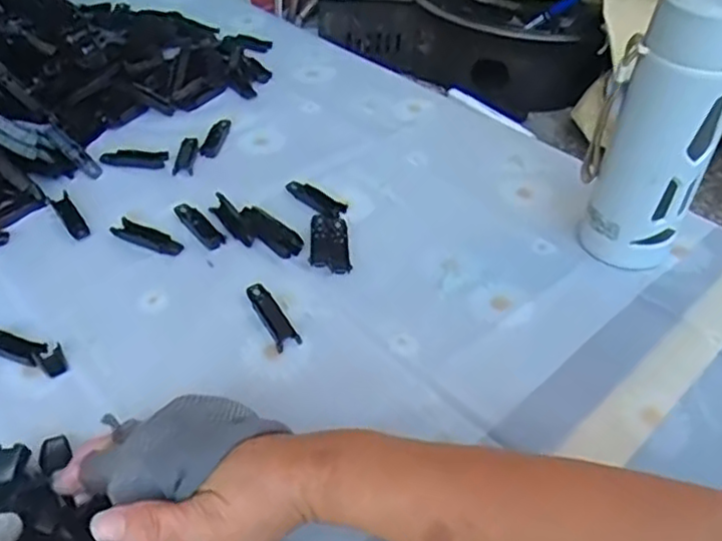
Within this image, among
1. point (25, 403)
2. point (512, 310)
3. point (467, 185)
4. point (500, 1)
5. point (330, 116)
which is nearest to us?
point (25, 403)

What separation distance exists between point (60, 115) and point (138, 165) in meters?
0.097

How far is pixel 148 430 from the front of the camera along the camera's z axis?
364mm

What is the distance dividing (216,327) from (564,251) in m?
0.282

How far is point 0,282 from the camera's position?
517 mm

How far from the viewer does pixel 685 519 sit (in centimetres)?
31.4

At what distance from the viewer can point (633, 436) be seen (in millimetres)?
442

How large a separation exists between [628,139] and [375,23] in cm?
52.8

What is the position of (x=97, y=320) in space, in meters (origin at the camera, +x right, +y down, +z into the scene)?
(-0.193, 0.036, 0.495)

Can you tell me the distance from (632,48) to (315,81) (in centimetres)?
37.0

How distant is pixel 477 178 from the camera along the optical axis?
646mm

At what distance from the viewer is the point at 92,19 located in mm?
718

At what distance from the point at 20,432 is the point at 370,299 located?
0.255m

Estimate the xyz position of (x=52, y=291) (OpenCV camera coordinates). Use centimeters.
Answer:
(-23.3, 1.6, 50.9)

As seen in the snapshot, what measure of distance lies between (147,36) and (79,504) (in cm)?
53.3

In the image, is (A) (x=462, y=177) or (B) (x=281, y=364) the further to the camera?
(A) (x=462, y=177)

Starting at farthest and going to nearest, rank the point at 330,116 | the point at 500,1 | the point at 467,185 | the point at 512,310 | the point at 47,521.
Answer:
1. the point at 500,1
2. the point at 330,116
3. the point at 467,185
4. the point at 512,310
5. the point at 47,521

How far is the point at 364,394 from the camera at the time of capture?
463 millimetres

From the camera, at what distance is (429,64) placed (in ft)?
3.115

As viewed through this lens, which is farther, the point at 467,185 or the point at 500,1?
the point at 500,1

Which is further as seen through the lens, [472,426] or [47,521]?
[472,426]

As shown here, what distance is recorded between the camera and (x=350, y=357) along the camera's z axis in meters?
0.481

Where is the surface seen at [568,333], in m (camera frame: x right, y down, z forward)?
(0.148, 0.045, 0.497)
